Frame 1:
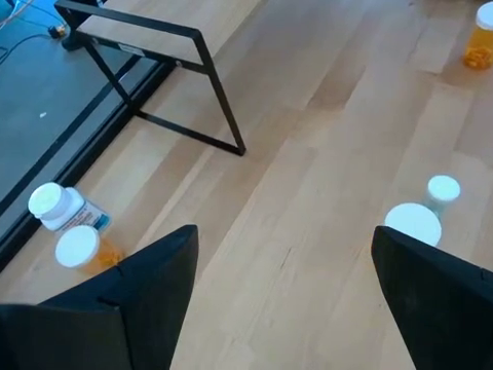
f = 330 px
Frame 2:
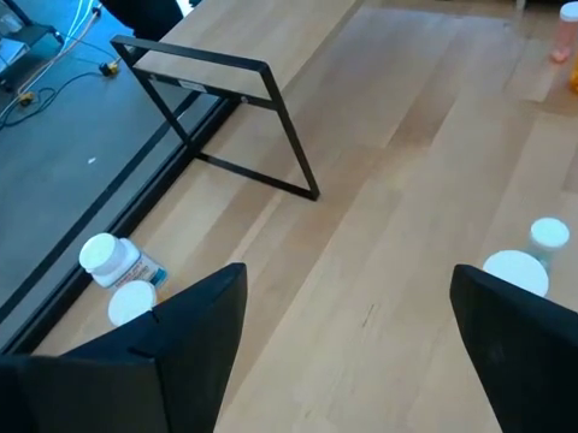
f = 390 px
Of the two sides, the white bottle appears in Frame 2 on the left.
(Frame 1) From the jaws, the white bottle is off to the left as seen in the photo.
